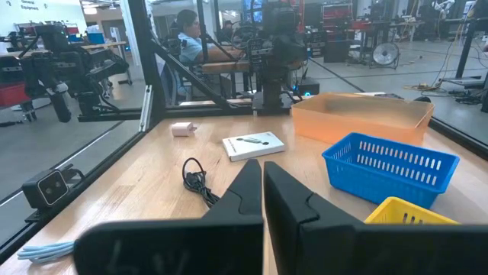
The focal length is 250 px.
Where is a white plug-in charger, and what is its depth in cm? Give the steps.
Location: (184, 129)
Endpoints: (171, 129), (195, 129)
Span in pixels = 195 - 171 = 24 px
Real span ≈ 6.1 cm
Depth = focal length · real span / span in pixels = 250 · 6.1 / 24 = 63.5 cm
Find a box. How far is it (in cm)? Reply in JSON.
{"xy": [324, 126], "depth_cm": 53.3}
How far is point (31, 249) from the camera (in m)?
0.298
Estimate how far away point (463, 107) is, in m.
2.972
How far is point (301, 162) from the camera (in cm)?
47.5
